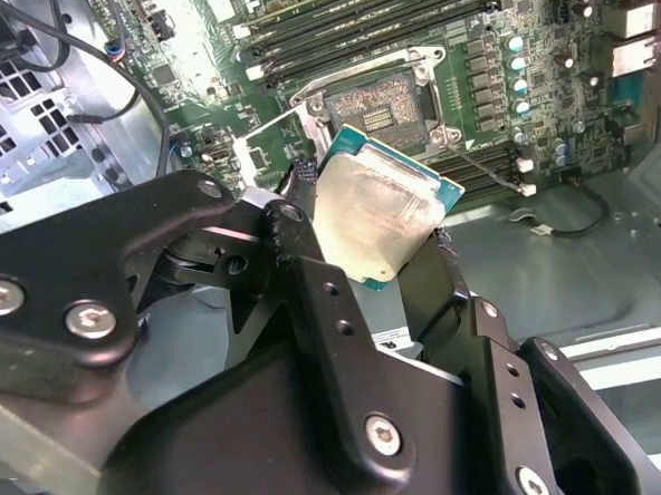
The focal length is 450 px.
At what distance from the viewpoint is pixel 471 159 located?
0.310m

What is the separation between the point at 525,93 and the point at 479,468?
27.2cm

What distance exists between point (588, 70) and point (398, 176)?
21.7 cm

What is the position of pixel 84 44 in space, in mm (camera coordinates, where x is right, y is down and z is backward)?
(-145, -120, -260)

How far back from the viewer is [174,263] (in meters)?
0.100

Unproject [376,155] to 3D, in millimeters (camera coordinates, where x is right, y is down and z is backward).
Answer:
(14, -28, -134)

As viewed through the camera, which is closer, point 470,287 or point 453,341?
point 453,341

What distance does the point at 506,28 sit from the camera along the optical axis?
0.262 meters

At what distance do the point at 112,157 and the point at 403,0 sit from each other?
0.765 ft

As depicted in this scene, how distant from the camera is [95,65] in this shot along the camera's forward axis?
0.963ft

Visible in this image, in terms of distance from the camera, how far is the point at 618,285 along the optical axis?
0.786ft

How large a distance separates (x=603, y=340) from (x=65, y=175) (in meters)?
0.289

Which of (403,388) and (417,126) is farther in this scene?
(417,126)

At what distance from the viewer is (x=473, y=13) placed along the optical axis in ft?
0.840

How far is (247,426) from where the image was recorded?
0.061 meters

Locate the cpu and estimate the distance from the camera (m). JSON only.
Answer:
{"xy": [374, 219], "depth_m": 0.144}

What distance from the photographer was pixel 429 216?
143 millimetres

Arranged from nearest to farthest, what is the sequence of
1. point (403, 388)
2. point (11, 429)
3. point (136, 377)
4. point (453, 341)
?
point (11, 429), point (403, 388), point (453, 341), point (136, 377)
